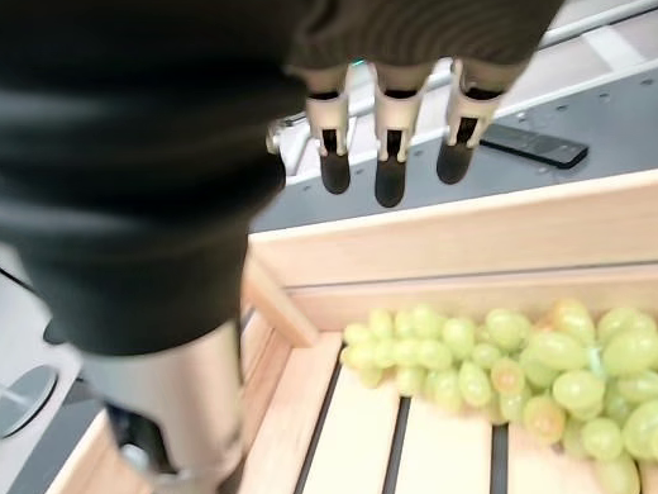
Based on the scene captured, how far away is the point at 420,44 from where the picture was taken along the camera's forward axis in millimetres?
71

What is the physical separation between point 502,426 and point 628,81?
0.47m

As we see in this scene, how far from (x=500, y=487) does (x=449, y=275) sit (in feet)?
0.48

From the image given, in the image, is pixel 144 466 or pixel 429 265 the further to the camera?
pixel 429 265

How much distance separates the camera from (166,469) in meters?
0.07

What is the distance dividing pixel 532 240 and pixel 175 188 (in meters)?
0.25

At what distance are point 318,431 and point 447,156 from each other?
0.28 metres

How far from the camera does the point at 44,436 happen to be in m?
0.50

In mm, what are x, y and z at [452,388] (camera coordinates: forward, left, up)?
(286, -92, -105)

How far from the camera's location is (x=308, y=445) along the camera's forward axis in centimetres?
33.0

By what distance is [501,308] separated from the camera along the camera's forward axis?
30.0cm

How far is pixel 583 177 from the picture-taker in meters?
0.42

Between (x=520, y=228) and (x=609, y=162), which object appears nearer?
(x=520, y=228)

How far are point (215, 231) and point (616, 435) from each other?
0.27 m

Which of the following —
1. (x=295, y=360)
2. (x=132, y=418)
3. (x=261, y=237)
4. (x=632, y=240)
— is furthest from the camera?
(x=295, y=360)

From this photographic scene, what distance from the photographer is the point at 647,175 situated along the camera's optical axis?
211 millimetres

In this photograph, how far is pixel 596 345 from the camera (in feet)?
0.80

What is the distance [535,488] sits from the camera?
24.0cm

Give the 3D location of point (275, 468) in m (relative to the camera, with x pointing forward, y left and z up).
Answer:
(0.327, 0.046, -0.189)

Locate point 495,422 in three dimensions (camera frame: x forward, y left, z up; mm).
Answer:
(272, -119, -125)

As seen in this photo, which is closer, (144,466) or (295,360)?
(144,466)

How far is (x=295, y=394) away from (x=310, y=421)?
35mm

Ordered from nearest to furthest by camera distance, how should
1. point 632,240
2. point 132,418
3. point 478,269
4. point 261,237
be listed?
point 132,418 → point 632,240 → point 478,269 → point 261,237
